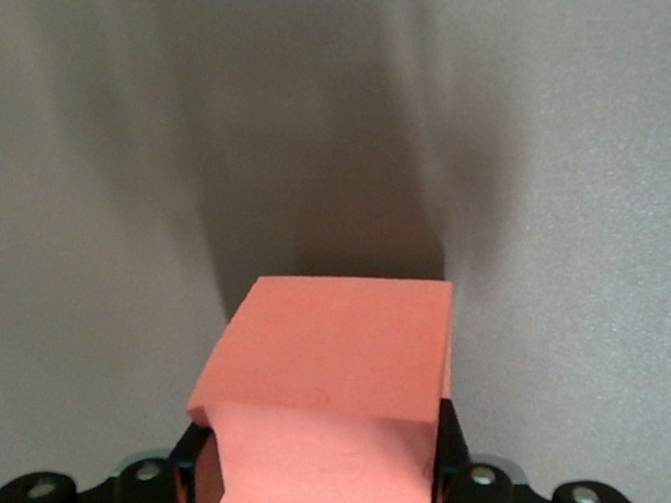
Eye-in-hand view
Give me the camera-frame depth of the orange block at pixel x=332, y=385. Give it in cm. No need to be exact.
Depth: 13cm.
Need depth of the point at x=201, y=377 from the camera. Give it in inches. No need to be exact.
The point at x=201, y=377 sits about 5in away.
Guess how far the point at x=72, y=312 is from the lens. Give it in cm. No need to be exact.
About 22cm from the camera.
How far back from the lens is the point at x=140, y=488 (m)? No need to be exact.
Depth: 0.11m.
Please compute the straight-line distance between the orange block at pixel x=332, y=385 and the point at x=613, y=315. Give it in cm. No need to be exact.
They're about 9cm apart.
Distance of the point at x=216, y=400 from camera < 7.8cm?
nope
